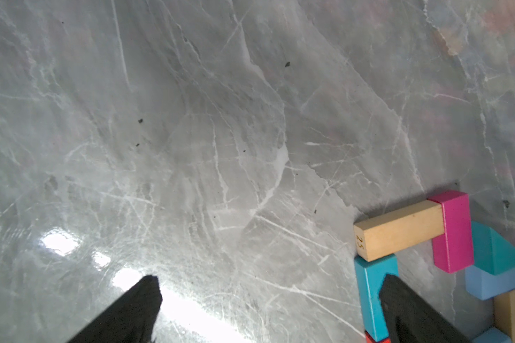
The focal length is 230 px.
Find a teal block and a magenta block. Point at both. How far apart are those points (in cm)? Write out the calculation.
Teal block: at (372, 271), depth ≈ 18.2 cm
Magenta block: at (451, 245), depth ≈ 19.8 cm
Gap in the image plane ≈ 7.5 cm
Depth gap = 19.8 - 18.2 = 1.6 cm
Total distance = √(gap in the image plane² + depth gap²) = √(7.5² + 1.6²) = 7.7 cm
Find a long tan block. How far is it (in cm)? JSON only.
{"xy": [395, 230], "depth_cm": 18.4}
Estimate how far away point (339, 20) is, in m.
0.18
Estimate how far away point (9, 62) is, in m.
0.13
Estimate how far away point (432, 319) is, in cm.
6.9
